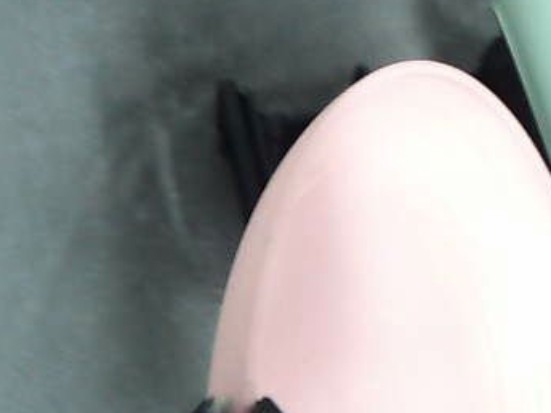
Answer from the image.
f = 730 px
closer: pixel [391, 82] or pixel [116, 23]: pixel [391, 82]
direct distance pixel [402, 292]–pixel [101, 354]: 25 cm
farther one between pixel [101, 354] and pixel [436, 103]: pixel [101, 354]
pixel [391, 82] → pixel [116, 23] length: 31 cm
